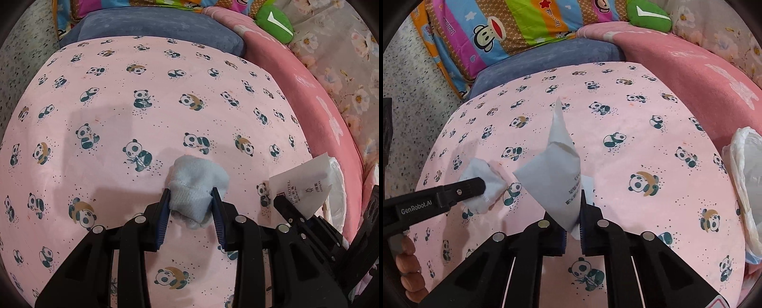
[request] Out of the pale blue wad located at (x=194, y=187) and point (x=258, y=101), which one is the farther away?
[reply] Point (x=258, y=101)
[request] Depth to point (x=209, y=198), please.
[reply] Around 108 mm
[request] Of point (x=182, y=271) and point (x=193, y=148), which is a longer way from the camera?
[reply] Point (x=193, y=148)
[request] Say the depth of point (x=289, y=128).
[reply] Around 275 mm
